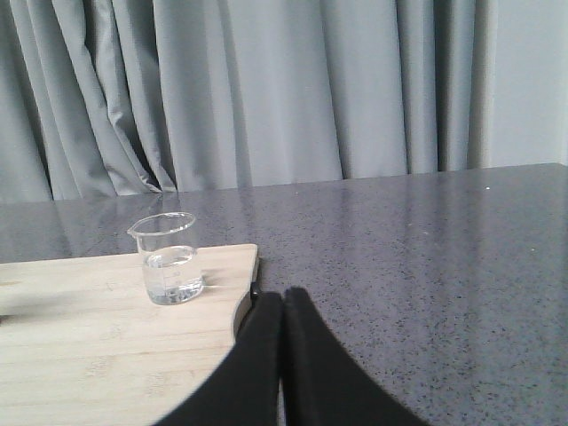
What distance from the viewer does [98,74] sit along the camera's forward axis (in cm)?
71.1

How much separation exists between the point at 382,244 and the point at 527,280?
140 mm

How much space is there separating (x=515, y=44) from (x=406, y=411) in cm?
75.0

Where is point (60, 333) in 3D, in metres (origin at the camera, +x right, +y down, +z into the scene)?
(-0.162, 0.093, 0.313)

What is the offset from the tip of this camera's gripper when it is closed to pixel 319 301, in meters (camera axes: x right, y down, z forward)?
(0.026, 0.049, 0.240)

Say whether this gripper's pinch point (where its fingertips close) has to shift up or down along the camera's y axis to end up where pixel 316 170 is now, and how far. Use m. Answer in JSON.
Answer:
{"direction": "up", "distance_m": 0.089}

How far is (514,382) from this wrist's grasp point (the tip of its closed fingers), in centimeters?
19.8

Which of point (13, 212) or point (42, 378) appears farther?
point (13, 212)

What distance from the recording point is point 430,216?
0.529 meters

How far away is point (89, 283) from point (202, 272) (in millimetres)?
102

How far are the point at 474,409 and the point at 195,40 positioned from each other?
665mm

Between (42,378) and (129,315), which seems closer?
(42,378)

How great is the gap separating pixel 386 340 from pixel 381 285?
8.0 centimetres

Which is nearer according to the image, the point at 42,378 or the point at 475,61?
the point at 42,378

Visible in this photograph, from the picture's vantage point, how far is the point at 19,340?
1.014ft

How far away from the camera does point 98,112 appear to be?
2.379 feet

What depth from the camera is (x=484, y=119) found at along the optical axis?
721 millimetres

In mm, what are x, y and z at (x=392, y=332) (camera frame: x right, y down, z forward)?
(74, 91, 307)

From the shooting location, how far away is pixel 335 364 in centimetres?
7.9

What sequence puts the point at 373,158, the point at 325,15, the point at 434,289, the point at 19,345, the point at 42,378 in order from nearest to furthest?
the point at 42,378 → the point at 19,345 → the point at 434,289 → the point at 325,15 → the point at 373,158

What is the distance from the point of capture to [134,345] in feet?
0.948

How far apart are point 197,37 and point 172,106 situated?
121 millimetres

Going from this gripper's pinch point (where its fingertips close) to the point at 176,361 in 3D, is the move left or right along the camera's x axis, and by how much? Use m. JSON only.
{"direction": "left", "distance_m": 0.068}

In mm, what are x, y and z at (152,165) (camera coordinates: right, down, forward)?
(-234, -66, 757)

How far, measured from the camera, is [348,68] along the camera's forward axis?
0.715 meters

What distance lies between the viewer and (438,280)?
0.373 metres

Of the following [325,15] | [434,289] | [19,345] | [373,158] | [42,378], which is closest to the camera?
[42,378]
